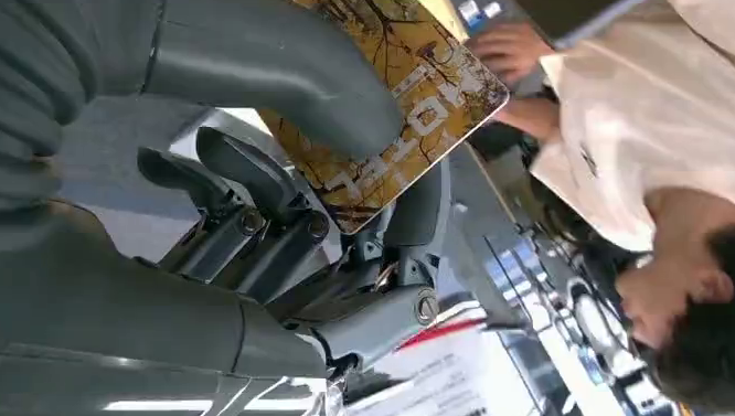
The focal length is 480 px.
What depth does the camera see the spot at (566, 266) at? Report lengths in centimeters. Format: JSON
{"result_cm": 187.0}

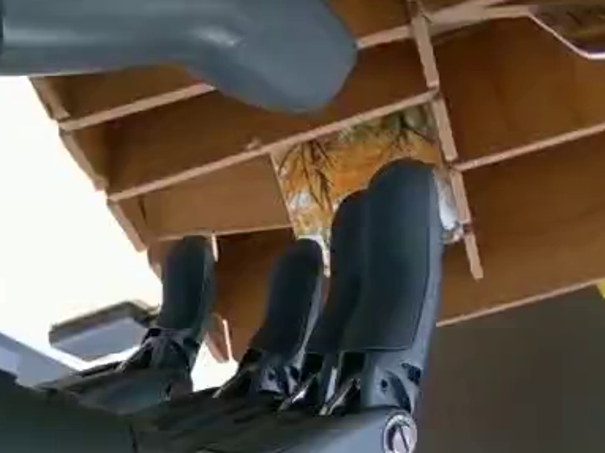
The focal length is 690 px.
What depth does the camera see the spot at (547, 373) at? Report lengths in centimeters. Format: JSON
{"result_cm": 31.7}

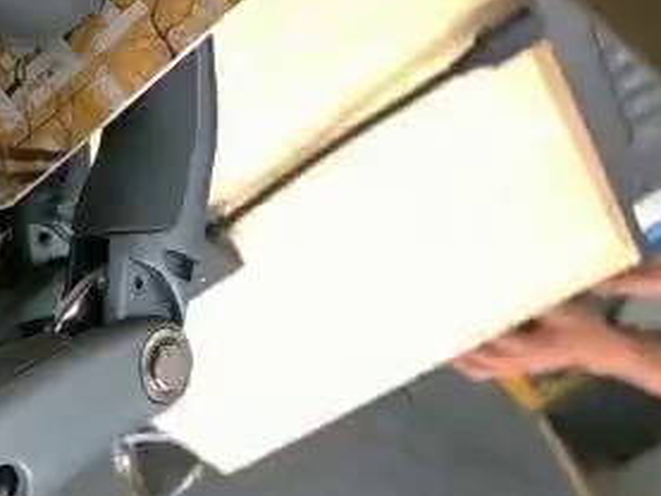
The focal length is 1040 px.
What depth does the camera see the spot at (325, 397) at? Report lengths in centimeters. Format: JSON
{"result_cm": 59.9}

